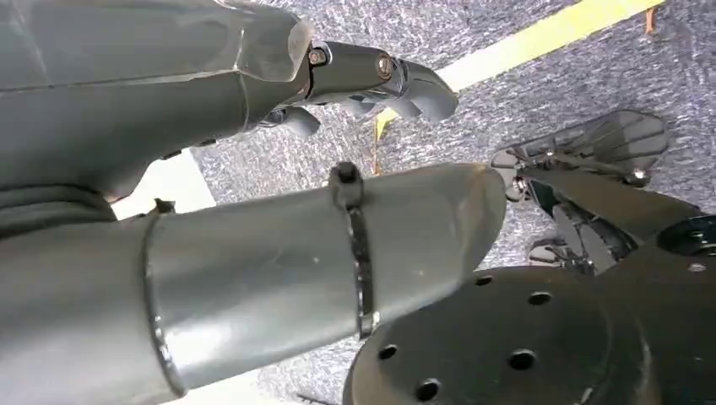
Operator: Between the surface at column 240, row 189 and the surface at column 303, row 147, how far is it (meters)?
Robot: 0.27
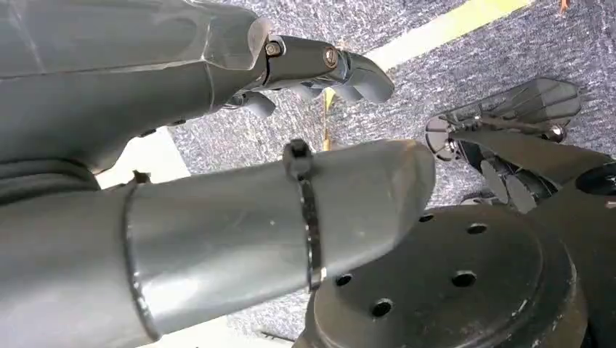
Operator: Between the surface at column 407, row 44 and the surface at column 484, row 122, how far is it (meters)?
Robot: 0.20
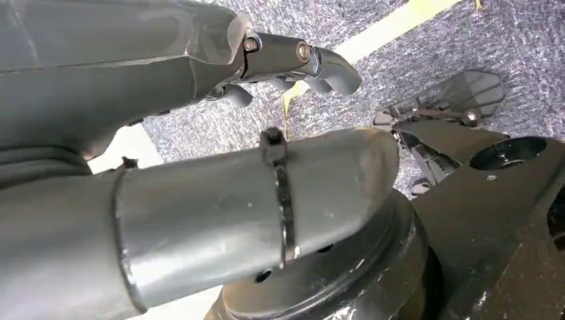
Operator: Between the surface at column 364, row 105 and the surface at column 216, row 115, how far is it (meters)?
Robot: 0.44
